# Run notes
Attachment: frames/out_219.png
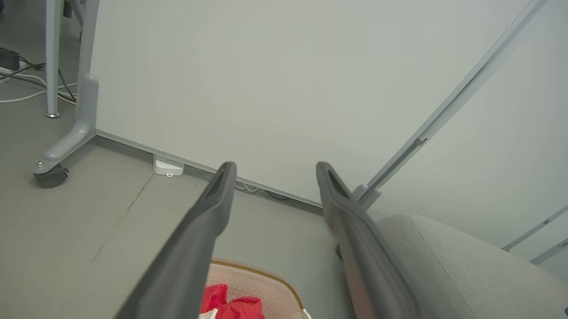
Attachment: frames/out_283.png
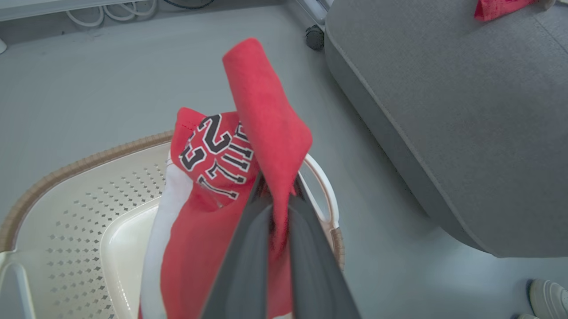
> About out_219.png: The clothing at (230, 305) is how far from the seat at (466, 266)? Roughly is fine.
0.53 meters
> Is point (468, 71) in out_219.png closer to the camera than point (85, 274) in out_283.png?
No
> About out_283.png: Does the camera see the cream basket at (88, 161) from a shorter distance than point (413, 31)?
Yes
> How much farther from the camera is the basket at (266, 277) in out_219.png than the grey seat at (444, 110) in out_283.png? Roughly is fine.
0.15 meters
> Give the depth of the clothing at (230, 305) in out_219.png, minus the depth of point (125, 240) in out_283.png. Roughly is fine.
0.10 meters
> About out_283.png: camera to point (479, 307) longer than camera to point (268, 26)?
No
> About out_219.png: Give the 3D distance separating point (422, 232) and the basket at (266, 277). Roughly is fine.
0.42 meters
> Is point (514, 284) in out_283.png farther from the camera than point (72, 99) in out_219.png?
No
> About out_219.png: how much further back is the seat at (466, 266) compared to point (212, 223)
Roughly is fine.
0.40 meters
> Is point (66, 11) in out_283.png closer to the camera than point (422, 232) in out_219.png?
Yes
